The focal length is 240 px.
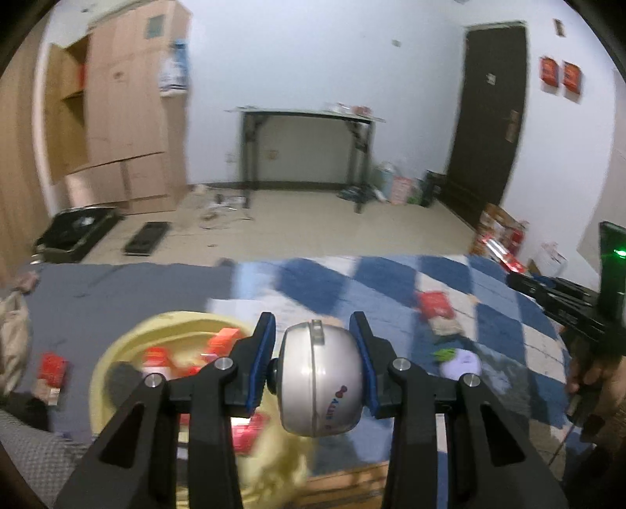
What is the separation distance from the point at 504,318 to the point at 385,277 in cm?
27.1

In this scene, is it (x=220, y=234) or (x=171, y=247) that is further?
(x=220, y=234)

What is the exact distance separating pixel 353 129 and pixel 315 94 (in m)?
0.430

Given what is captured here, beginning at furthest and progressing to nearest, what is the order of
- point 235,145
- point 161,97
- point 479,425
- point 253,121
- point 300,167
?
point 300,167 → point 235,145 → point 253,121 → point 161,97 → point 479,425

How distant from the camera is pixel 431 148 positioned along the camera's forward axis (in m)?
1.950

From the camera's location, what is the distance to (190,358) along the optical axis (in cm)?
27.8

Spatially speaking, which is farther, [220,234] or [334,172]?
[334,172]

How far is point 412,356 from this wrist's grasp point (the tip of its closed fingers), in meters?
0.253

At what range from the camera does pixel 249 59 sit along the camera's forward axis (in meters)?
1.344

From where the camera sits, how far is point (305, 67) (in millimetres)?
1450

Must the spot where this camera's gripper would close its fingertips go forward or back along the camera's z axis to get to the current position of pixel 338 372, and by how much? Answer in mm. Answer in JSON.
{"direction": "back", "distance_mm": 46}

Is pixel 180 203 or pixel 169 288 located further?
pixel 180 203

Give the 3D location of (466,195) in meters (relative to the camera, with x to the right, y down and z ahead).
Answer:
(1.424, -0.571, 1.810)

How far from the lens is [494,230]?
1.149 meters

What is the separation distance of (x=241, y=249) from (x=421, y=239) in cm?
117.8

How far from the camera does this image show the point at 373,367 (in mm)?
80

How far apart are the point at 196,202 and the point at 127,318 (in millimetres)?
1609

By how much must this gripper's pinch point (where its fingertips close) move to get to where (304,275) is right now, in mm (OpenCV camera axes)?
(-10, -6, 289)

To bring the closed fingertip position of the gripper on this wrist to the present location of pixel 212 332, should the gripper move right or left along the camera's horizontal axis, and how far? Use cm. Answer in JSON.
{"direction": "left", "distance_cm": 12.8}

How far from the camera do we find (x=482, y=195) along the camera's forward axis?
1.609 metres

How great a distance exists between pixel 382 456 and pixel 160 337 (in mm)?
321

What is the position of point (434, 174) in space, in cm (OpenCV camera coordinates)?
(121.0, -82.6, 203.1)

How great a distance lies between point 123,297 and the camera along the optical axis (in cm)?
33.3

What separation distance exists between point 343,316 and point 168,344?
258 millimetres

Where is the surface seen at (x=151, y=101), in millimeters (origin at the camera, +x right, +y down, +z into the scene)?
(-1049, -1040, 1078)

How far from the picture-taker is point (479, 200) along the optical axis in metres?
1.662

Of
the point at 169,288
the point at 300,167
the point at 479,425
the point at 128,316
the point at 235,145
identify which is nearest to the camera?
the point at 479,425
